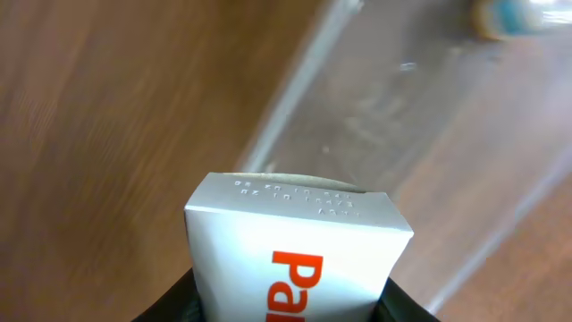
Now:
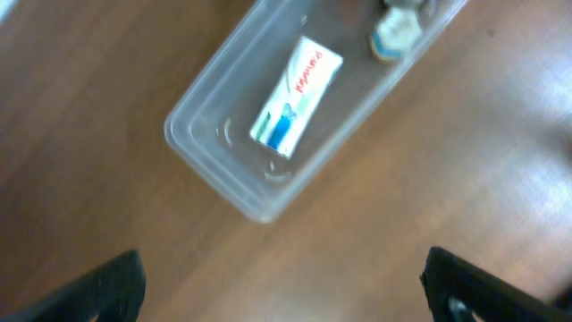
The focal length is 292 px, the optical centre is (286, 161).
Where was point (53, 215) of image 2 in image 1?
out of view
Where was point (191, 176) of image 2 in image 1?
hidden
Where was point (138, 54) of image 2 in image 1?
[99, 103]
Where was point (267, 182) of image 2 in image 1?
hidden
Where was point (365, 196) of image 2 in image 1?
[465, 229]
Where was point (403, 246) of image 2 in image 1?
[521, 277]
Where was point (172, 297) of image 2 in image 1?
out of view
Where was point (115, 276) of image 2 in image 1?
on the gripper
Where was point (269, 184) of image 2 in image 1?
hidden
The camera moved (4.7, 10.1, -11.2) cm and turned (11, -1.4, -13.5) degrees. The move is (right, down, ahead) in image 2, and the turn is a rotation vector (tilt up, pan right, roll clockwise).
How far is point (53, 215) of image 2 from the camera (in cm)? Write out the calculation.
Same point in image 1: out of view, so can't triangulate
Depth by eye ≈ 39.2 cm
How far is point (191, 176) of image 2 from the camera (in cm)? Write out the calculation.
Same point in image 1: hidden, so can't triangulate
Depth by eye ≈ 36.5 cm
